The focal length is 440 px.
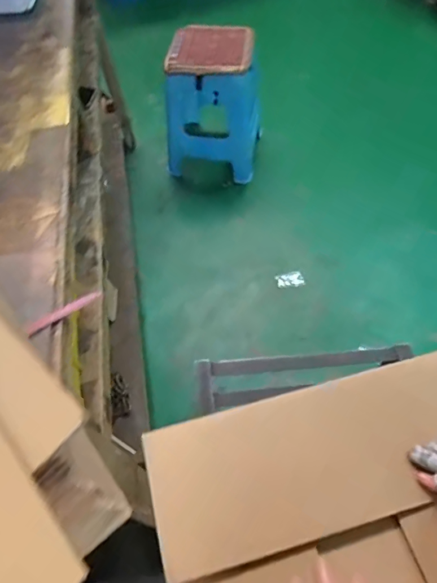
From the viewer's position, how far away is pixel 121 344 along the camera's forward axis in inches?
45.76

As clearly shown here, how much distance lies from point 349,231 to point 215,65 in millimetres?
722

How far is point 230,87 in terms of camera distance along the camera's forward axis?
4.979 feet

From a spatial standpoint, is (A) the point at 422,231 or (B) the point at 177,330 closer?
(B) the point at 177,330

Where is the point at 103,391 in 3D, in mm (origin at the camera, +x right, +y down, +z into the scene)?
(-195, 170, 738)

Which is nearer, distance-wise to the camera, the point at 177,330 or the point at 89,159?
the point at 89,159

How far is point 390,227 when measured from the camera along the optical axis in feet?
5.226

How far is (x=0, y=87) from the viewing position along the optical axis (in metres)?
0.834

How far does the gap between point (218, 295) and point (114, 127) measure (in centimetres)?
74.2

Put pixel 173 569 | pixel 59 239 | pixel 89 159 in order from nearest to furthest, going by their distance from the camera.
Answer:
pixel 173 569 < pixel 59 239 < pixel 89 159

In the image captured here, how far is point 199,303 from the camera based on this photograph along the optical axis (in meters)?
1.353

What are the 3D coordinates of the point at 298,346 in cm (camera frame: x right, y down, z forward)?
(24.9, 17.0, 135.1)

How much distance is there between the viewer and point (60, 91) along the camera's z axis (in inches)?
31.89

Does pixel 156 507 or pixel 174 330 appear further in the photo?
pixel 174 330

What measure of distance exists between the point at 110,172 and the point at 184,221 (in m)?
0.334

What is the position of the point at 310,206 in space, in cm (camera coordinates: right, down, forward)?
(35.2, -32.4, 166.2)

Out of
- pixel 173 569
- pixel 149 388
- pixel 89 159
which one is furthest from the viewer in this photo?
pixel 149 388

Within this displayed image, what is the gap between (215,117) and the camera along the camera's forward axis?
1757 millimetres

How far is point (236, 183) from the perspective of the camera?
5.757 feet

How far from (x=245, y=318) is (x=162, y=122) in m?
1.025

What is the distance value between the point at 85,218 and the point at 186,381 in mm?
528

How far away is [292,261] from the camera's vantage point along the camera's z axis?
158.9 cm

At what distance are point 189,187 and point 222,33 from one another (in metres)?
0.559
